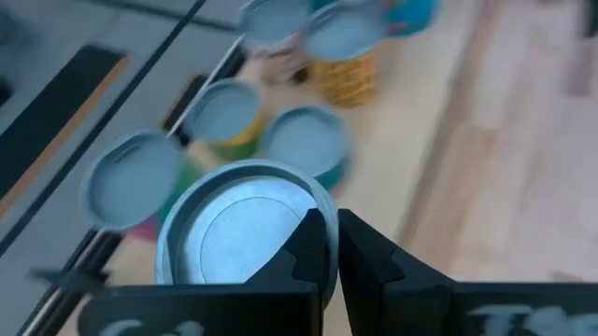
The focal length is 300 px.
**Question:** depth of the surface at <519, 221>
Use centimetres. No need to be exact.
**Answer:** 34 cm

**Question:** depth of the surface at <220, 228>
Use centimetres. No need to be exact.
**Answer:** 11 cm

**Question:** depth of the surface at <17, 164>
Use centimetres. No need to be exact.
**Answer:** 174 cm

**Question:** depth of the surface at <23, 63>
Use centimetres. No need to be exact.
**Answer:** 219 cm

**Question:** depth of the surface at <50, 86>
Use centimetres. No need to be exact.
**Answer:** 201 cm

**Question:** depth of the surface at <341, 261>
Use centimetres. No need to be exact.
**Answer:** 9 cm

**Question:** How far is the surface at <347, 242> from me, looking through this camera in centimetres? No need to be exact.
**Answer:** 8 cm

